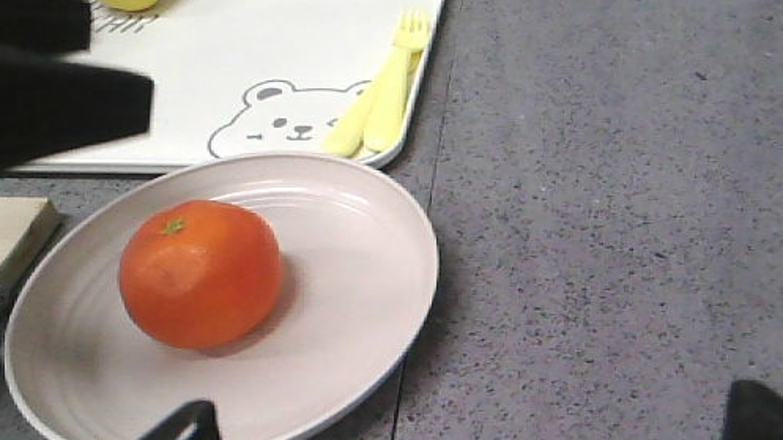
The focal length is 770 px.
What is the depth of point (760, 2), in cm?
58.9
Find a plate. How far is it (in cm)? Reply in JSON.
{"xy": [90, 380], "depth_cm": 36.6}
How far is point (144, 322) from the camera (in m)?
0.346
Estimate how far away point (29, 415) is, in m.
0.317
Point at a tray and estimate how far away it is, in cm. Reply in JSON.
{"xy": [244, 49], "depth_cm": 58.3}
